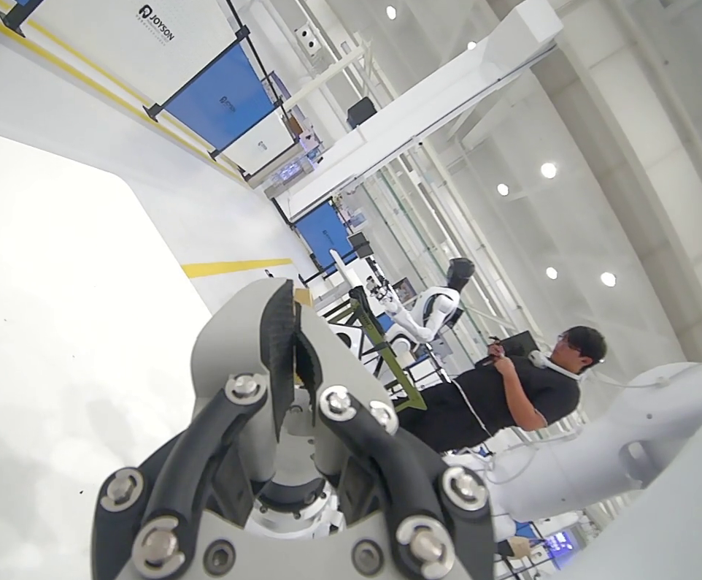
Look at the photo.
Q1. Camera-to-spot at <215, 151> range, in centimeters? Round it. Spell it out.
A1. Four hundred thirty-four centimetres.

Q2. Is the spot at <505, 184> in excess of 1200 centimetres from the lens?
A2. No.

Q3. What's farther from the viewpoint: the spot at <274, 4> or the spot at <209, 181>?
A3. The spot at <274, 4>.

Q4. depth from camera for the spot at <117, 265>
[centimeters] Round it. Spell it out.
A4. Forty-eight centimetres.

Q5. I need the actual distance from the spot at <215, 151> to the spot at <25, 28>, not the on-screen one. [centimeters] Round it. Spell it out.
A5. Two hundred fifty-nine centimetres.

